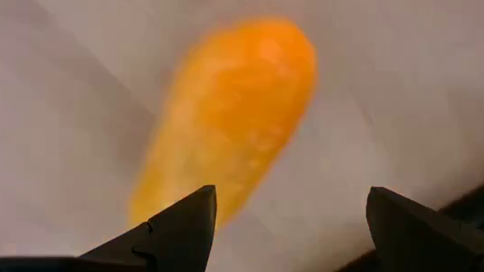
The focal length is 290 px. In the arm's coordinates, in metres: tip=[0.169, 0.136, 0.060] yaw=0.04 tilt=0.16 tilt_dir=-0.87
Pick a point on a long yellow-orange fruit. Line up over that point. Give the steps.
Long yellow-orange fruit: pixel (229, 119)
Going straight down, the gripper lands at: (274, 142)
Gap right in the image ≈ -0.021 m
Gap up in the image ≈ 0.014 m
Image right, in the arm's axes = (cos(yaw), sin(yaw)) = (cos(0.04), sin(0.04)) = (0.999, 0.040)
Image up, in the arm's axes = (-sin(yaw), cos(yaw)) = (-0.040, 0.999)
Move = gap right × image right + gap up × image up = -0.021 × (0.999, 0.040) + 0.014 × (-0.040, 0.999) = (-0.022, 0.013) m
Target = tip + move = (0.169, 0.136) + (-0.022, 0.013) = (0.147, 0.149) m
Distance to move = √((-0.022)² + 0.013²) = 0.026 m
Lined up to begin with (within 0.02 m)? 0.026 ≥ 0.02, so no
